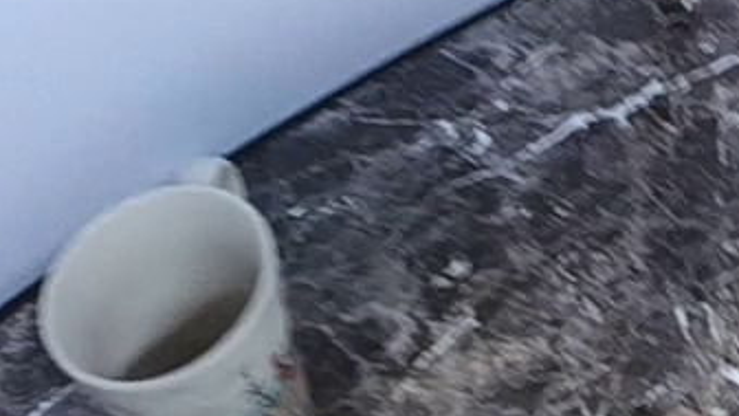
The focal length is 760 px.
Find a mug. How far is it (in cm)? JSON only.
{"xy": [161, 309], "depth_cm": 32.7}
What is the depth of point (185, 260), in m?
0.315
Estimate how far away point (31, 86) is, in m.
0.405
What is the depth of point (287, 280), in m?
0.438
